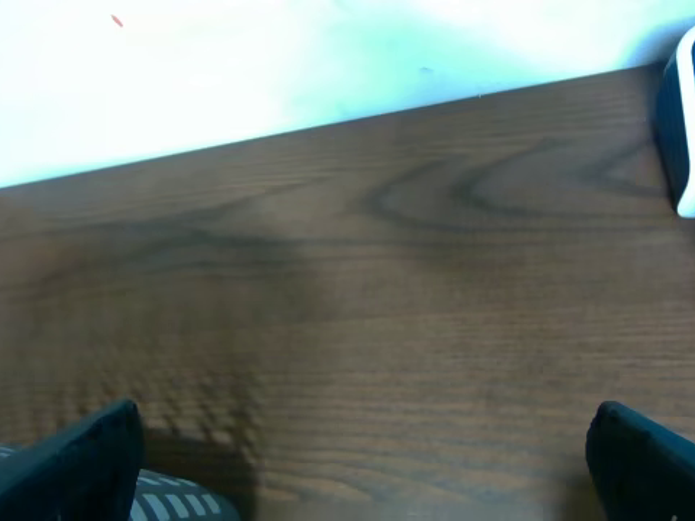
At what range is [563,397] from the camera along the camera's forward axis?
341mm

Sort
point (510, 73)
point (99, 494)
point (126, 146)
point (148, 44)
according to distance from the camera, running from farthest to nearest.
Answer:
point (126, 146), point (510, 73), point (148, 44), point (99, 494)

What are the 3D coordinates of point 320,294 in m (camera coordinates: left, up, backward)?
(0.024, -0.031, -0.427)

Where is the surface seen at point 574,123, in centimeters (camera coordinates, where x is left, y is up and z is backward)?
(-20.4, 12.3, -41.4)

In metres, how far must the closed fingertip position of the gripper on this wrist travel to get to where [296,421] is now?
0.316

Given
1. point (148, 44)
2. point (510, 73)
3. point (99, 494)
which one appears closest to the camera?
point (99, 494)

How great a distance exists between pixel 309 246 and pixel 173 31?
0.701ft

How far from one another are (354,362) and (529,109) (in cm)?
28.2

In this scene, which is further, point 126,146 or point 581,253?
point 126,146

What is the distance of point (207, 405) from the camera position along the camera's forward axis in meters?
0.420

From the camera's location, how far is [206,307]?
1.498 ft

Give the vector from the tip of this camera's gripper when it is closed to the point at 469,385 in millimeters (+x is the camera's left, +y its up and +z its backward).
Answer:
(-94, -64, -268)

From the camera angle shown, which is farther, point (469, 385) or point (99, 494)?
point (469, 385)

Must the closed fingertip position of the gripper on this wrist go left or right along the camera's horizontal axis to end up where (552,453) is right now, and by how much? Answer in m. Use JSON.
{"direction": "right", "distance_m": 0.145}

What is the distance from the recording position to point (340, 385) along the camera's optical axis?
39.2cm

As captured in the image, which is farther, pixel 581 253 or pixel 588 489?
pixel 581 253

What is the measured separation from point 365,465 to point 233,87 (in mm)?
355

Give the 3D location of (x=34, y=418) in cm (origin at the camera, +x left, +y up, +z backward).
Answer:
(30.9, -15.7, -46.8)

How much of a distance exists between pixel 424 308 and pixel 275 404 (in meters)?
0.151

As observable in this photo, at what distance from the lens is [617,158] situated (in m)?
0.392

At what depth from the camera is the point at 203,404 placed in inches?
16.60

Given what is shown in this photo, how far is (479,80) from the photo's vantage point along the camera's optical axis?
0.436m

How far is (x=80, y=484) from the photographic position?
0.081 metres

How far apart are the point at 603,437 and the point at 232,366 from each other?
14.80 inches

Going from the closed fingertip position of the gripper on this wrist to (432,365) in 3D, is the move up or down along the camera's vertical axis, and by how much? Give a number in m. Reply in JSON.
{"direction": "down", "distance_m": 0.051}

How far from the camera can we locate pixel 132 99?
0.461m

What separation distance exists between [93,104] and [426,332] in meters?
0.391
